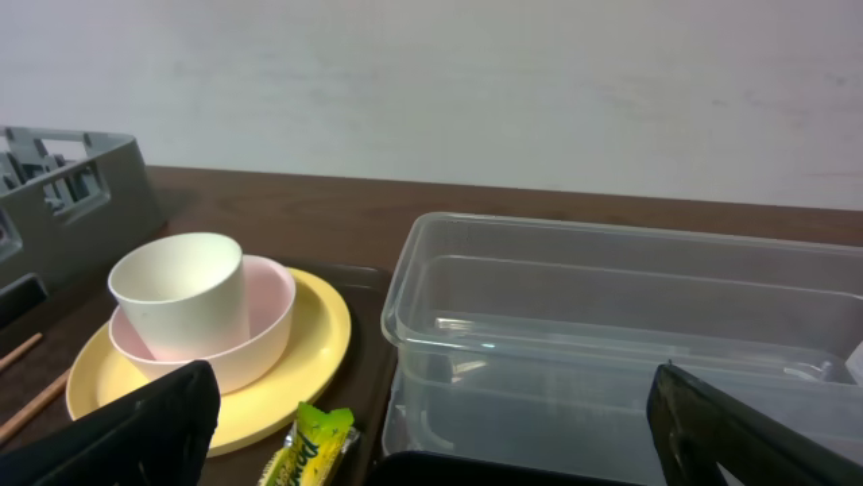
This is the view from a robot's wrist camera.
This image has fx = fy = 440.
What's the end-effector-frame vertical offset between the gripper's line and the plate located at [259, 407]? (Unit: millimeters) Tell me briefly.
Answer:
Around 144mm down, I think.
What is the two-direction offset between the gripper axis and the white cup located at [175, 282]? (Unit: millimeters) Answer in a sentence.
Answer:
You'd move 169mm left and 75mm down.
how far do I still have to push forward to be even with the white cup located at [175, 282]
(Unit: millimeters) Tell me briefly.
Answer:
180mm or so.
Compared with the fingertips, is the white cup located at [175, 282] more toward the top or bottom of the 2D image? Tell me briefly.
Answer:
The white cup located at [175, 282] is closer to the top edge than the fingertips.
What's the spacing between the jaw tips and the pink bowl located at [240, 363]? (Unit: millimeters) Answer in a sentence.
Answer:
Distance is 225mm.
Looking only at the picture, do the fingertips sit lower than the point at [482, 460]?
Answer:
No.
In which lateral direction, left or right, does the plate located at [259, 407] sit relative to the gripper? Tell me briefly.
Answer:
My answer: left.
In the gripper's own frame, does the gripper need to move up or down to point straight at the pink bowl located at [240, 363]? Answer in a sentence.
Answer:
The gripper should go down.
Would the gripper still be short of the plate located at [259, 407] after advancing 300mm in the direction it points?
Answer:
No
